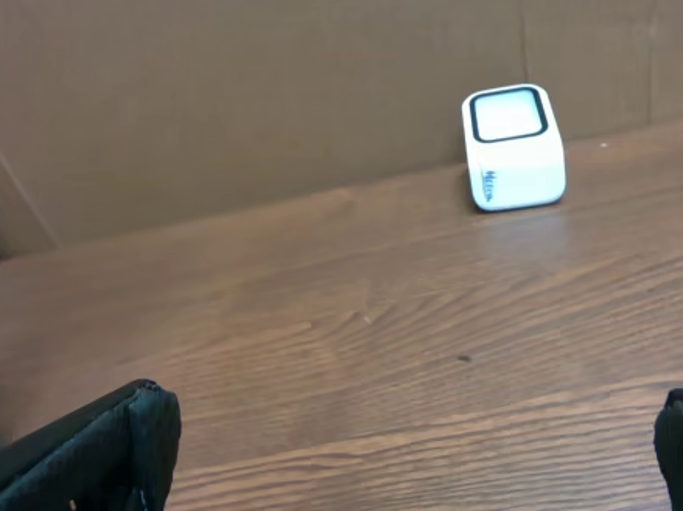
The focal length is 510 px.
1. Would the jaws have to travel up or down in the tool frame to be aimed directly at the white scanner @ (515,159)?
down
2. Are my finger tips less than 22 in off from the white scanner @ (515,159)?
yes
